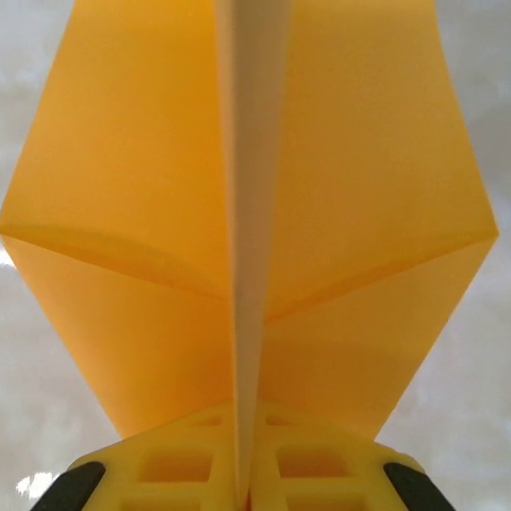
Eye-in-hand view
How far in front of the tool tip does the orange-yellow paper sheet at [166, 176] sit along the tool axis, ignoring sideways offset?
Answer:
2.4 centimetres
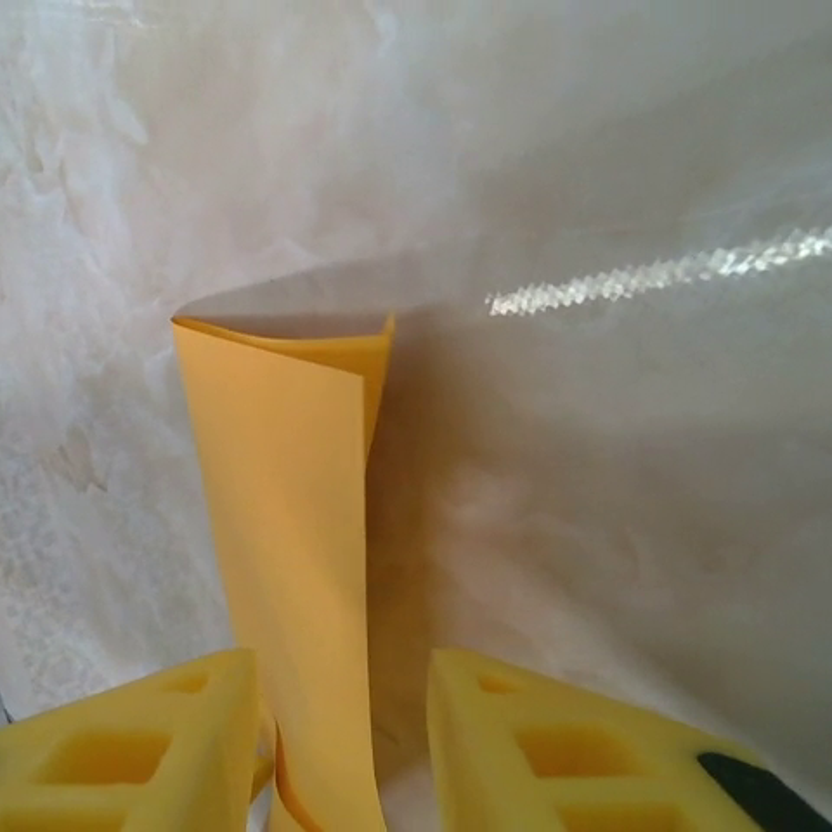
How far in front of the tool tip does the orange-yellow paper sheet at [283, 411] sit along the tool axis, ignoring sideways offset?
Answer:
5.4 centimetres
